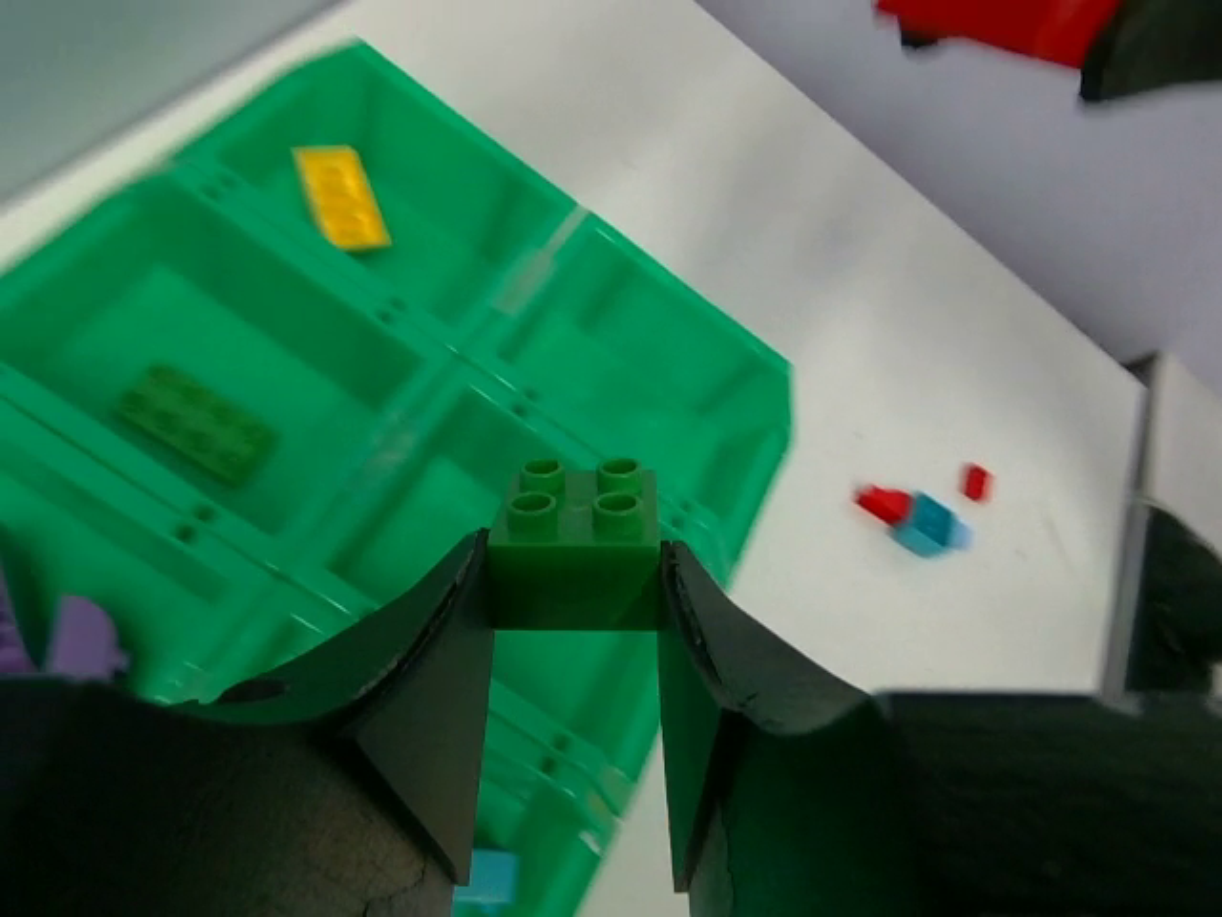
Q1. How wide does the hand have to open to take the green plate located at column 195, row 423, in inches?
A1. 1.3 inches

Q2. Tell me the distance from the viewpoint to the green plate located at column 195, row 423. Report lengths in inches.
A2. 13.6 inches

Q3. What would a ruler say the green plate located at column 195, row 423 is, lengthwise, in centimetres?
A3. 6.5 centimetres

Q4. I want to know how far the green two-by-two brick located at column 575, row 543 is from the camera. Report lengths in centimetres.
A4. 13.2 centimetres

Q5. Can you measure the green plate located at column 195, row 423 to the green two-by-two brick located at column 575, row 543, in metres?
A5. 0.285 metres

